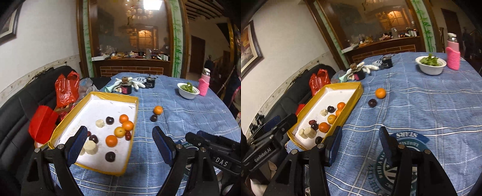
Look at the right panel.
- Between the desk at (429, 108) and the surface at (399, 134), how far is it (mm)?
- I get 116 millimeters.
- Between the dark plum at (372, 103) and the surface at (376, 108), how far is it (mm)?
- I get 21 millimeters.
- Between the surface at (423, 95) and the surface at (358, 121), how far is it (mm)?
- I get 222 millimeters.
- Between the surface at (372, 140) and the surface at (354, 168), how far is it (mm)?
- I get 80 millimeters.
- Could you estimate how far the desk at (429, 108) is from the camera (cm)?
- Depth: 20.5 centimeters.
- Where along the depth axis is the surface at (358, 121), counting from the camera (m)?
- 0.276 meters or so.
